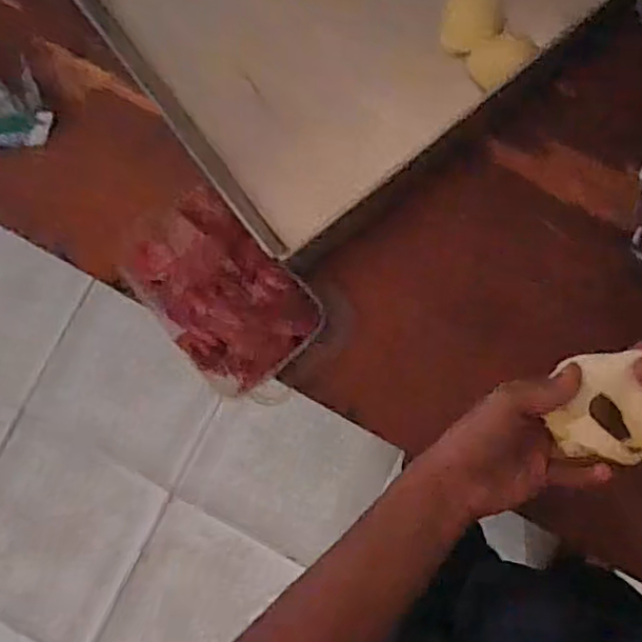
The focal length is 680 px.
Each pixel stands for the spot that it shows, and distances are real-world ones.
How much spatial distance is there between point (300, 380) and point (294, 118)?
9.72 inches

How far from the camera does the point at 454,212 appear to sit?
597 mm

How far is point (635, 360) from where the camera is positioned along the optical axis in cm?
37.5

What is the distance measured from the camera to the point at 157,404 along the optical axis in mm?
1612

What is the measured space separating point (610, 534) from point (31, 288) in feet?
5.042

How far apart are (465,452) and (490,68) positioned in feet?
1.181

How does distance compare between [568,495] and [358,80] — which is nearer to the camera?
[568,495]

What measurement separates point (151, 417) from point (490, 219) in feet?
3.887

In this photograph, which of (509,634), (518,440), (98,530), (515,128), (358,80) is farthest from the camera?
(98,530)

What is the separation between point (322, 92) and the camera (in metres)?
0.661

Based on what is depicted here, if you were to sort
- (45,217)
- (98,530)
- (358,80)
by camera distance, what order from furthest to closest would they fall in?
(98,530) → (45,217) → (358,80)

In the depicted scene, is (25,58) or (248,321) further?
(25,58)

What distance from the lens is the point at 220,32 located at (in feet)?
2.319

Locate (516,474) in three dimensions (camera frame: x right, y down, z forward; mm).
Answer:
(123, 95, 401)

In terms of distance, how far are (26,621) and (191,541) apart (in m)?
0.433

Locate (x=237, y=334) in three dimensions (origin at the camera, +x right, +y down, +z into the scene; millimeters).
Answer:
(-63, 12, 604)

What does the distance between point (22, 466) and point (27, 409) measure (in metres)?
0.129

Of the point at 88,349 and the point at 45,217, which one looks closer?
the point at 45,217

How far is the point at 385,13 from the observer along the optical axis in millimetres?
652

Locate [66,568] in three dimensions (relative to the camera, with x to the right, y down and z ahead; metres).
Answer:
(-0.538, 0.557, 1.662)

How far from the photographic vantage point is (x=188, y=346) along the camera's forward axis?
24.32 inches

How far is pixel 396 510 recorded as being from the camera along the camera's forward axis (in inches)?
16.03

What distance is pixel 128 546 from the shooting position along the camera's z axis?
5.230 ft
